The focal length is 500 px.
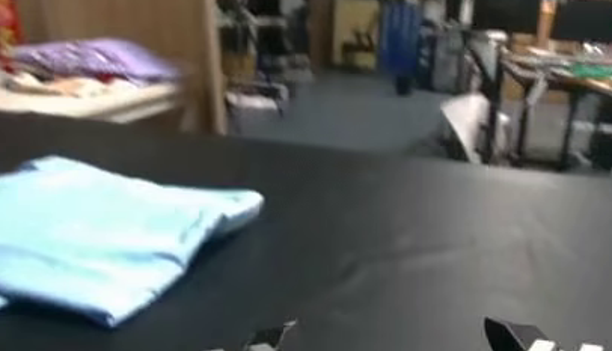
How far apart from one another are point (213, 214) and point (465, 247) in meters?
0.22

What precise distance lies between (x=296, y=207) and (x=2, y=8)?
54.02 inches

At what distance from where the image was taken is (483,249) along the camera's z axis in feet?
1.42

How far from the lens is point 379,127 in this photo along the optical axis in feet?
14.57

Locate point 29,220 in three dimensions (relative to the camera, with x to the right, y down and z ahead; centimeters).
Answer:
(-21.9, 3.8, 42.6)

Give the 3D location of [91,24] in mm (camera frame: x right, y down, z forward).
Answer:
(-654, -461, 1670)

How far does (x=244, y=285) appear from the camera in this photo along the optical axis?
15.04 inches

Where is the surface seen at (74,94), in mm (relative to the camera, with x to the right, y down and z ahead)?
(-453, -158, 1066)

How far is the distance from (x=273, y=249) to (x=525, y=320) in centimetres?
21.5

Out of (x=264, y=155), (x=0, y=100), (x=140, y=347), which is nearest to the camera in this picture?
(x=140, y=347)

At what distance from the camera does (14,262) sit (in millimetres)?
380

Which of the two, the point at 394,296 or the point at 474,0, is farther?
the point at 474,0

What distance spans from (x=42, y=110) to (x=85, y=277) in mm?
691

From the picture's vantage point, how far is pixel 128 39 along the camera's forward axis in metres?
1.67

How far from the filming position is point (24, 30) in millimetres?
1735

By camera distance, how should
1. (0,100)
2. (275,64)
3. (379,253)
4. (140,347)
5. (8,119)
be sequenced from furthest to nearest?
1. (275,64)
2. (0,100)
3. (8,119)
4. (379,253)
5. (140,347)

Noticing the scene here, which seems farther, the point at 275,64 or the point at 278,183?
the point at 275,64

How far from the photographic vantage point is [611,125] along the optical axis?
3.45 meters

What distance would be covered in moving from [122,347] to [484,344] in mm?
230

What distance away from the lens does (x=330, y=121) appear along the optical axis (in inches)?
183.17

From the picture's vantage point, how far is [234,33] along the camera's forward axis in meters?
5.28

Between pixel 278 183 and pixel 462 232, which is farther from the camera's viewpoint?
pixel 278 183

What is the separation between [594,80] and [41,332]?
1851mm
